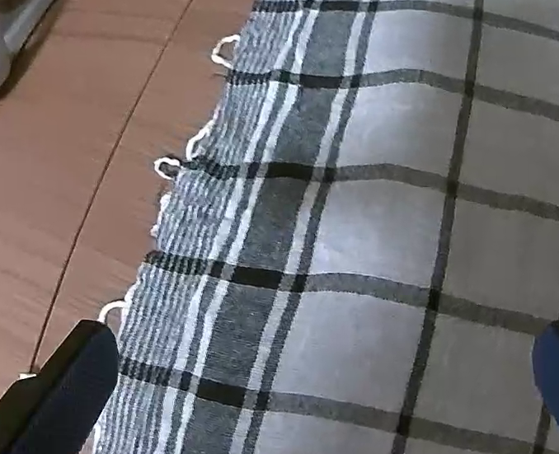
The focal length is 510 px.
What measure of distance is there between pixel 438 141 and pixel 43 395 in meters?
0.201

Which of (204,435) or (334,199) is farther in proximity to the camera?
(334,199)

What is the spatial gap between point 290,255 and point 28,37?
262 mm

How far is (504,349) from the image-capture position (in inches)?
7.59

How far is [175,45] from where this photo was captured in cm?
28.7

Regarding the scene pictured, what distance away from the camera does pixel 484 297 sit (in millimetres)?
202

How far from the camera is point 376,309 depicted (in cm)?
21.0

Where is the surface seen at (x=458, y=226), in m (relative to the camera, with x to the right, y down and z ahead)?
(0.078, 0.000, 0.214)

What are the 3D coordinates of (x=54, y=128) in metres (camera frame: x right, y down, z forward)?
(-0.140, -0.057, 0.286)

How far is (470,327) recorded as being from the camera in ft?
0.654

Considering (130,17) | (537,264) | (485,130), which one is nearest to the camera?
(537,264)

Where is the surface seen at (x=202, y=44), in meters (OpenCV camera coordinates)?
(-0.047, -0.106, 0.282)

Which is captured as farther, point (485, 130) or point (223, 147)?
point (223, 147)

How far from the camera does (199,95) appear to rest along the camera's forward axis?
0.270 m

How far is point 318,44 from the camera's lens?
0.259m

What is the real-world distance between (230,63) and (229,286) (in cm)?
12.5

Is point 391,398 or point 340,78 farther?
point 340,78

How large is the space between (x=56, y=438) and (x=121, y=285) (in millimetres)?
166

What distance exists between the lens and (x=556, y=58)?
0.229m

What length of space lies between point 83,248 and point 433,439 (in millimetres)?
192

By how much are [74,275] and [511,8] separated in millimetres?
280

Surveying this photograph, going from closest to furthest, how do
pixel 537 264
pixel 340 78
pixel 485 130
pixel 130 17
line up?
1. pixel 537 264
2. pixel 485 130
3. pixel 340 78
4. pixel 130 17

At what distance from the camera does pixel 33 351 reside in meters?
0.242
